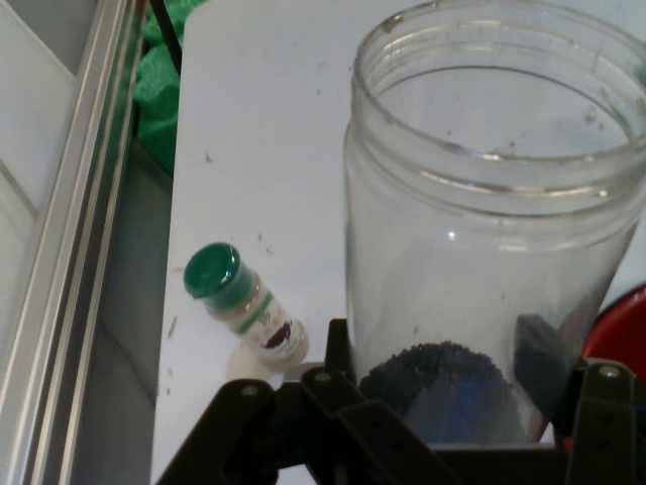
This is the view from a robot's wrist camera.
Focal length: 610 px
In this image, the depth of the spot at (43, 423) is roughly 50.8 cm.
In this image, the depth of the spot at (55, 268) is roughly 60.7 cm.
In this image, the depth of the spot at (327, 151) is roughly 52.6 cm.
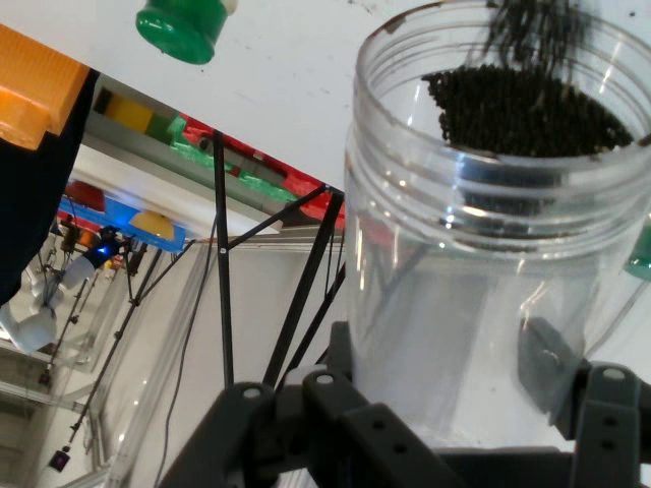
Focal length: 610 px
In this image, the depth of the spot at (81, 369) is roughly 573.4 cm.
In this image, the depth of the spot at (176, 87) is roughly 67.0 cm.
In this image, the depth of the spot at (181, 305) is roughly 324.4 cm.
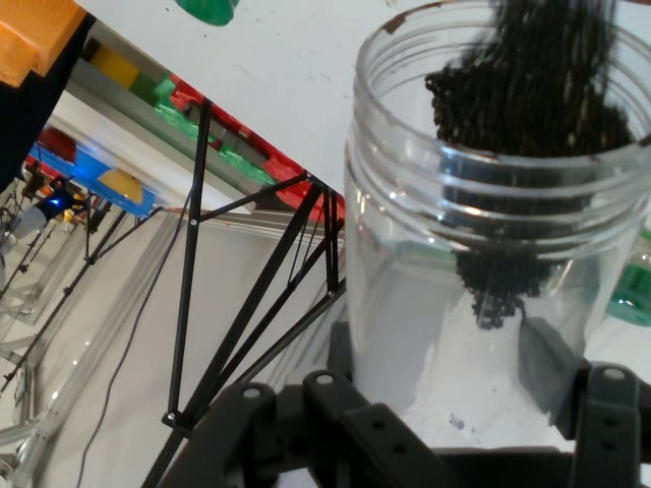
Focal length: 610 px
In this image, the depth of the spot at (167, 342) is roughly 233.4 cm.
In this image, the depth of the spot at (329, 315) is roughly 120.7 cm.
In this image, the depth of the spot at (49, 247) is roughly 581.4 cm.
